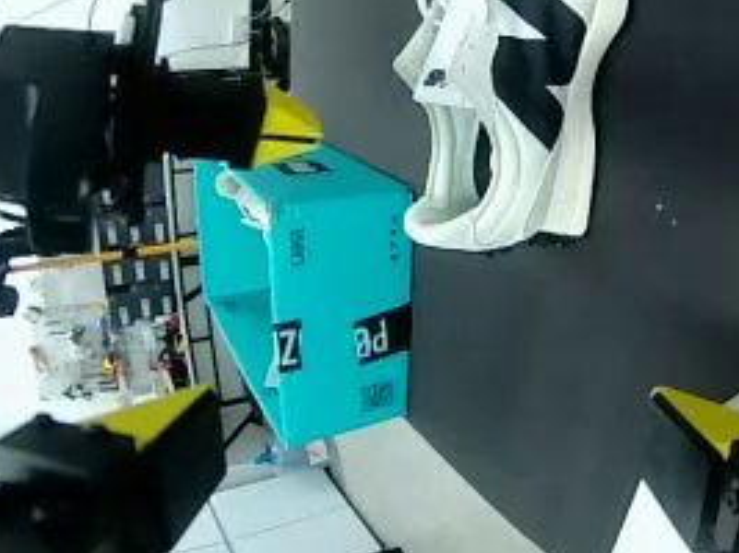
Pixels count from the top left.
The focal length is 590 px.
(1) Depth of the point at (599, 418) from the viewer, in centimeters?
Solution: roughly 41.5 cm
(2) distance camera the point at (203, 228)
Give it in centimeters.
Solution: roughly 90.8 cm
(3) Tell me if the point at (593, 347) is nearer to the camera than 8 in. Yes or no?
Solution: no
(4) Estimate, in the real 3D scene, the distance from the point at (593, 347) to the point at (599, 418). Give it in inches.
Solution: roughly 2.3 in
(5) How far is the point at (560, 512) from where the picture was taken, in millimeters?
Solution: roughly 476 mm
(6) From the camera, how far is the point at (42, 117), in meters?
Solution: roughly 0.208 m
